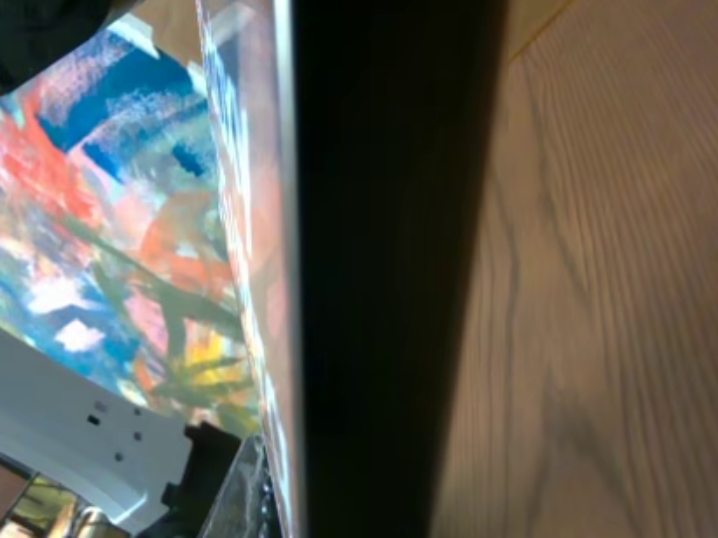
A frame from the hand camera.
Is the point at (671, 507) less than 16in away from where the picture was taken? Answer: Yes.
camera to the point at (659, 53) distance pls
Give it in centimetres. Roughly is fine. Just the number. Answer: 47
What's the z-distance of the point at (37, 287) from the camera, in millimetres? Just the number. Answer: 1162
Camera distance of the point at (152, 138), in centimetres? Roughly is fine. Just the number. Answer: 88
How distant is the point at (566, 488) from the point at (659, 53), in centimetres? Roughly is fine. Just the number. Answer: 34
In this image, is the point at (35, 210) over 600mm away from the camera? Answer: Yes.
